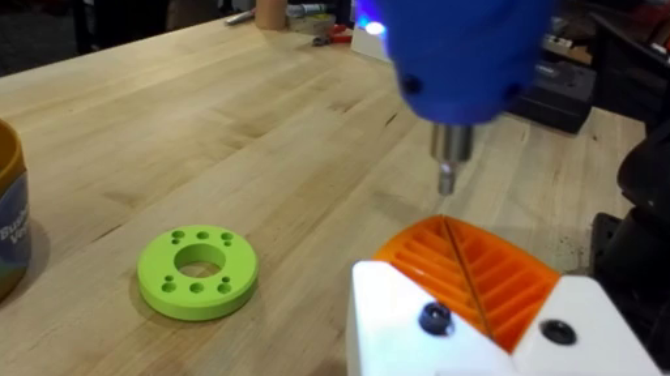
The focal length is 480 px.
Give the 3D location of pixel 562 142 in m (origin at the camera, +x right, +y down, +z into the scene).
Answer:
(0.318, -0.063, 0.671)

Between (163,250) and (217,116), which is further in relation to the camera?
(217,116)

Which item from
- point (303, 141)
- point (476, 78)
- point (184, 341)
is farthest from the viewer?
point (303, 141)

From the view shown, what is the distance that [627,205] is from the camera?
55.5 centimetres

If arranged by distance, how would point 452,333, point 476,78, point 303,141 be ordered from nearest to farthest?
point 452,333, point 476,78, point 303,141

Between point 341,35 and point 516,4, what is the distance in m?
0.759

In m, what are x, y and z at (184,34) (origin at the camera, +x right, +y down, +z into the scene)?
(-0.243, -0.248, 0.777)

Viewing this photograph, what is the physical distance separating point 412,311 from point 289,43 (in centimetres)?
78.7

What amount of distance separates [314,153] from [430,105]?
380 millimetres

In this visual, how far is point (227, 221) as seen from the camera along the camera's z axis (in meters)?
0.422

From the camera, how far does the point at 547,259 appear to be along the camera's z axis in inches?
17.72

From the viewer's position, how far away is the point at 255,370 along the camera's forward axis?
31.1 centimetres

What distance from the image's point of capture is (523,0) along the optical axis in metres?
0.133

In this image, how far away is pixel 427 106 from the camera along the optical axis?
0.164m

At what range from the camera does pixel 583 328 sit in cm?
8.8

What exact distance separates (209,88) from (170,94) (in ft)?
0.178

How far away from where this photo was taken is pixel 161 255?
352 millimetres

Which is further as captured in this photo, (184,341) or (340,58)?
(340,58)

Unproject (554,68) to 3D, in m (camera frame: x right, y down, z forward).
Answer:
(0.356, -0.194, 0.783)

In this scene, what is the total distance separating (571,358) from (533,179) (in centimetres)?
52.7

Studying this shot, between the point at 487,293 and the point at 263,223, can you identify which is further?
the point at 263,223

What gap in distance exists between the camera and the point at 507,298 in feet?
0.368

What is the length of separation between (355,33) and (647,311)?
610 mm
